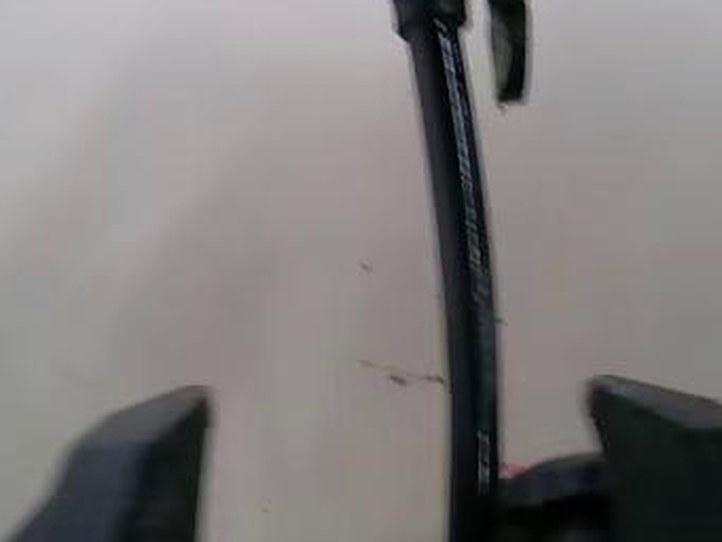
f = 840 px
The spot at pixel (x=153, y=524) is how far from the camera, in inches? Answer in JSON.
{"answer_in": 2.7}
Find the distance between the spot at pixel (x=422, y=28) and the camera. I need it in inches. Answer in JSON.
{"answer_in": 4.9}
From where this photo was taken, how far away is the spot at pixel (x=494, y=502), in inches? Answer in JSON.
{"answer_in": 4.3}
